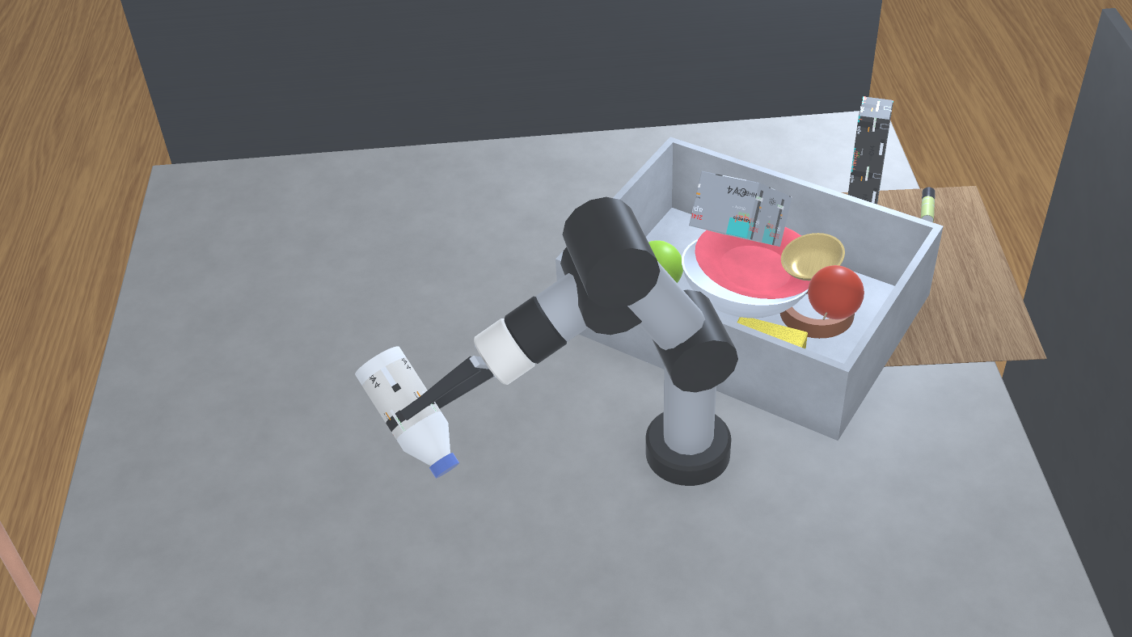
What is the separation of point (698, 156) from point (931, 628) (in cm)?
73.3

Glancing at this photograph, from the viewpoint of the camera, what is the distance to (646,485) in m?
1.551

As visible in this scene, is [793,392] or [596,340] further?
[596,340]

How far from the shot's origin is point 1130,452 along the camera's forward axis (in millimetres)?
2018

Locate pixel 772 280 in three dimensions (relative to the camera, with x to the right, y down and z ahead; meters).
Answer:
(0.268, -0.049, 1.700)

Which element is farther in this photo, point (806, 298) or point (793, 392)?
point (806, 298)

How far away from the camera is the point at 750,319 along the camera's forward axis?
1.691 meters

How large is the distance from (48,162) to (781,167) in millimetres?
2378

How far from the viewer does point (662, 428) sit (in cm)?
156.7

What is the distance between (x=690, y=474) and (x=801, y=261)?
35.1 cm

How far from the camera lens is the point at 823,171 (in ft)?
6.460

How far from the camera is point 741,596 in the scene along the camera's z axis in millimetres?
1434

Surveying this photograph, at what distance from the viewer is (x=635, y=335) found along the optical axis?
167.4 cm

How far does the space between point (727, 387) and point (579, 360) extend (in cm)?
19.9

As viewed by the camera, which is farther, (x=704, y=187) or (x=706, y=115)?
(x=706, y=115)

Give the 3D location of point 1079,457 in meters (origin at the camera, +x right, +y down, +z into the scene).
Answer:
(0.869, 0.234, 2.213)

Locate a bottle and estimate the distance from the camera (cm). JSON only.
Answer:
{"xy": [398, 394], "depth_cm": 138.1}

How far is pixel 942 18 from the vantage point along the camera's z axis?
3915 mm
